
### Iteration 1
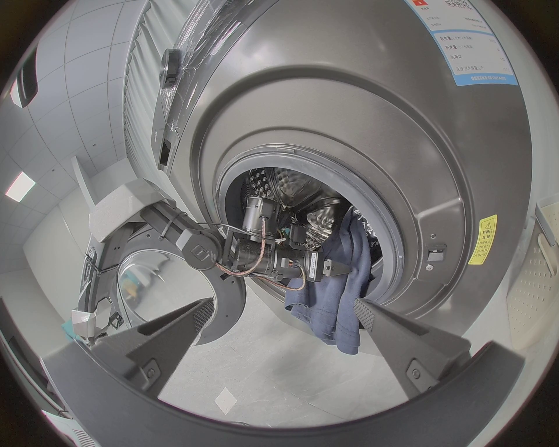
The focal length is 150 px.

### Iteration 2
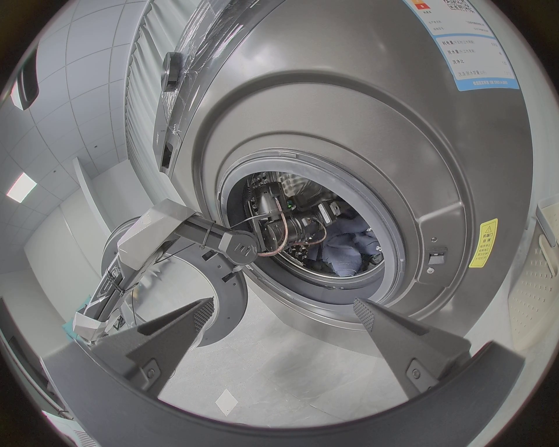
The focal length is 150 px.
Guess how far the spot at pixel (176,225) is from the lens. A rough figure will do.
8 inches
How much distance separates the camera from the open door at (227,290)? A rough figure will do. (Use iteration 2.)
14 inches
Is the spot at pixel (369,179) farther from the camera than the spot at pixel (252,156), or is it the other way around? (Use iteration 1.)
The spot at pixel (252,156)
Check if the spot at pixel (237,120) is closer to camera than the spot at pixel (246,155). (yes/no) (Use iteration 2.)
Yes
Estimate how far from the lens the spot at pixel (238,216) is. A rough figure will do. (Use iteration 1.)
12 inches
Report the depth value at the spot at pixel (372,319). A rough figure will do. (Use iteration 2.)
3 inches
